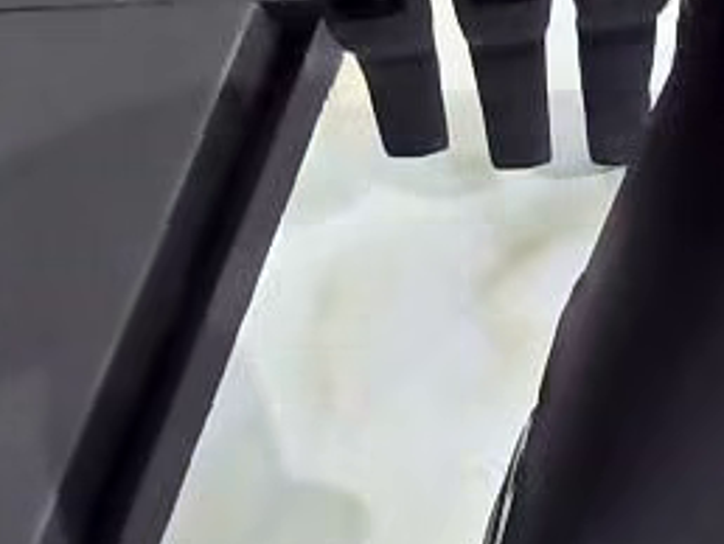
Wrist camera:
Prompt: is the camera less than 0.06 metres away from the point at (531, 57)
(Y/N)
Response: N

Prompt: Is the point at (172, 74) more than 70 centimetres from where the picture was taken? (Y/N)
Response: N

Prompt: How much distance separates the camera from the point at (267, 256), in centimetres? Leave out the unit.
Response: 24.4

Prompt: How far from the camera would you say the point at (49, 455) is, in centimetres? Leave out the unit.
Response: 24.7

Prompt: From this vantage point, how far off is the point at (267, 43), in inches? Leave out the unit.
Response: 11.2

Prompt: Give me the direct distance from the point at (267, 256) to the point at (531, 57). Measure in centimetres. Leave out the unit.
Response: 12.0

